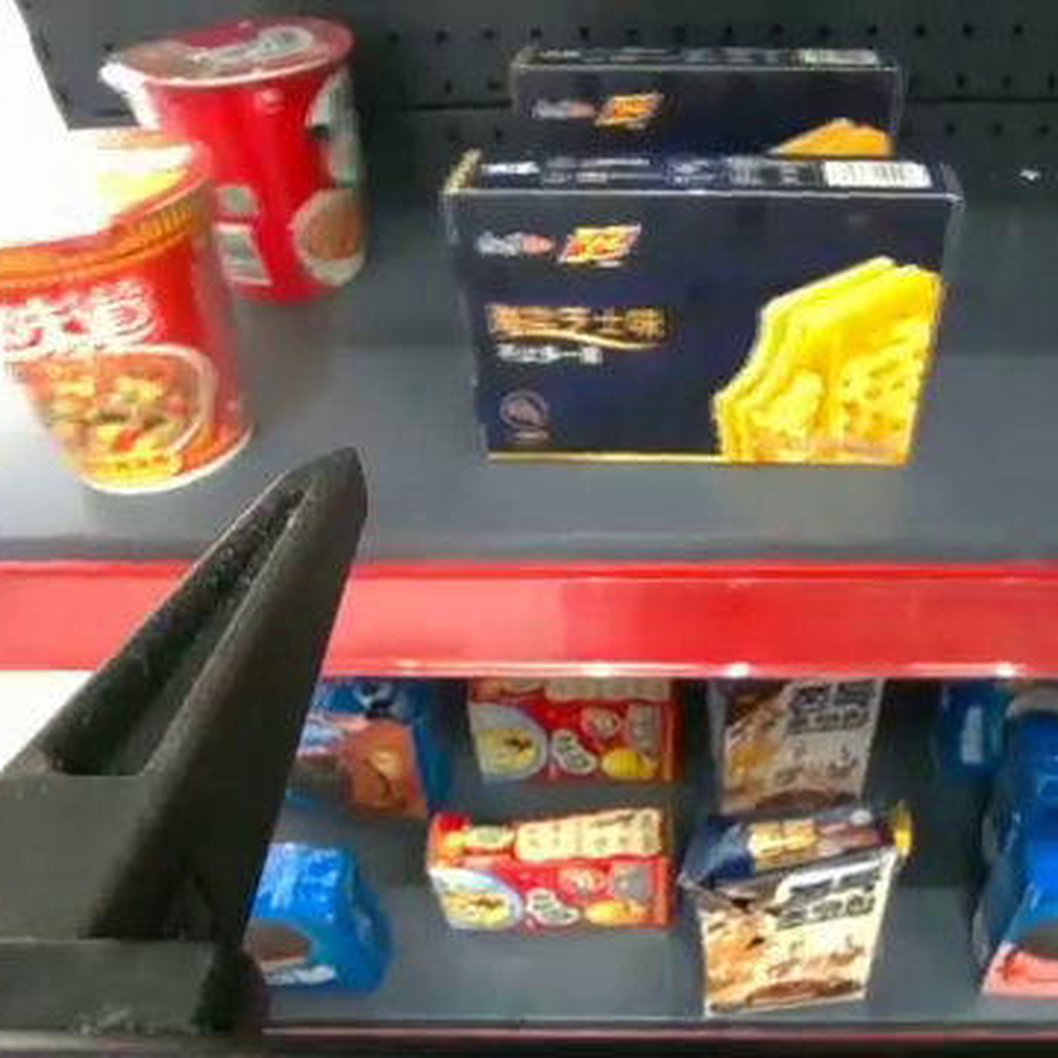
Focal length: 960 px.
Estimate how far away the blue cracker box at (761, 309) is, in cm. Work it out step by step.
True size ≈ 15.2 cm
Opposite edges: (464, 307), (937, 311)
Size in the image = sqrt((937 - 464)^2 + (311 - 307)^2) = 473 px
Distance = focal length * true size / size in the image = 960 * 15.2 / 473 = 30.8 cm
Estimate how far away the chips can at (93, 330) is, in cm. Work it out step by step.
True size ≈ 7.2 cm
Opposite edges: (15, 377), (212, 260)
Size in the image = sqrt((212 - 15)^2 + (377 - 260)^2) = 229 px
Distance = focal length * true size / size in the image = 960 * 7.2 / 229 = 30.2 cm
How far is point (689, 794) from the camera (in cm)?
69.0
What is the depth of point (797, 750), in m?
0.637
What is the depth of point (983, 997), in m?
0.591
